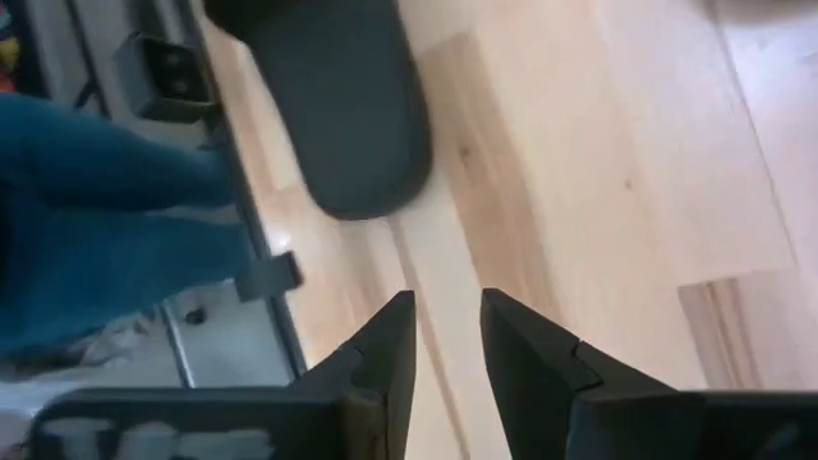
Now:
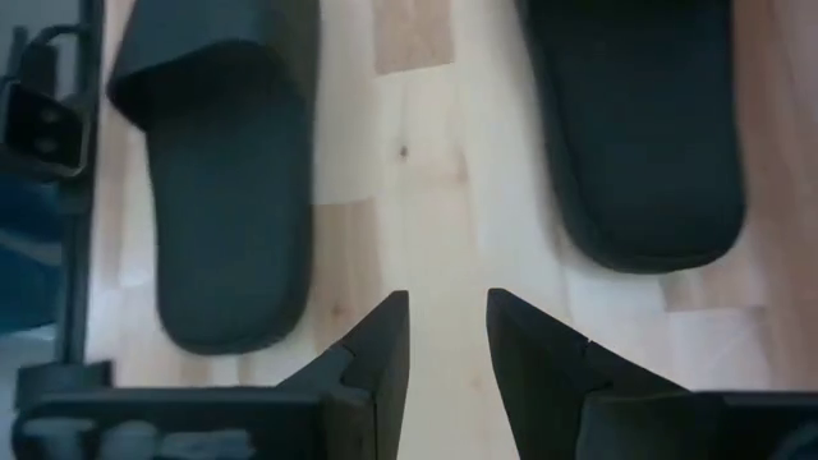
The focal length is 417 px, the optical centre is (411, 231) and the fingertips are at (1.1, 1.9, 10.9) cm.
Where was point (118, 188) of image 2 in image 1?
[244, 107]
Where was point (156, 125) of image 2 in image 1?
[252, 25]
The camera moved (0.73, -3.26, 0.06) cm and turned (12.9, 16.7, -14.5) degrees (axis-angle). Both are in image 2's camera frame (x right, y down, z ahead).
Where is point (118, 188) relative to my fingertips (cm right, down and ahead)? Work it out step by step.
In image 1: (244, 107)
Lens distortion: small
Corrected for the turn = (244, 107) rotated by (-12.9, -16.7, 14.5) degrees = (127, 134)
Disparity in y = 134 − 188 = -54 px
Pixels from centre = 134 − 231 = -97 px
Depth = (focal length × move down − pixels from centre × move ahead) ÷ disparity = (417 × (-3.26) − (-97) × 0.06) ÷ (-54) = (-1359.42 − (-5.82)) ÷ (-54) = -1353.6 ÷ (-54) = 25.1 cm
Right of the camera ≈ -17.9 cm
Down from the camera ≈ -2.6 cm
From the fingertips = (right, down, depth) − fingertips = (-17.9, -2.6, 25.1) − (1.1, 1.9, 10.9) = (-19.0, -4.5, 14.2) cm
Would closing now pinch that exact spot? no
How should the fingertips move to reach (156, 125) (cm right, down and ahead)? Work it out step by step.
In image 1: (252, 25)
Lens distortion: small
Corrected for the turn = (252, 25) rotated by (-12.9, -16.7, 14.5) degrees = (169, 62)
Disparity in y = 62 − 125 = -63 px
Pixels from centre = 62 − 231 = -169 px
Depth = (focal length × move down − pixels from centre × move ahead) ÷ disparity = (417 × (-3.26) − (-169) × 0.06) ÷ (-63) = (-1359.42 − (-10.14)) ÷ (-63) = -1349.28 ÷ (-63) = 21.4 cm
Right of the camera = (x − centre x) × depth ÷ focal length = (156 − 411) × 21.4 ÷ 417 = -13.1 cm
Down from the camera = (y − centre y) × depth ÷ focal length = (125 − 231) × 21.4 ÷ 417 = -5.4 cm
From the fingertips = (right, down, depth) − fingertips = (-13.1, -5.4, 21.4) − (1.1, 1.9, 10.9) = (-14.2, -7.3, 10.5) cm
Would closing now pinch that exact spot? no
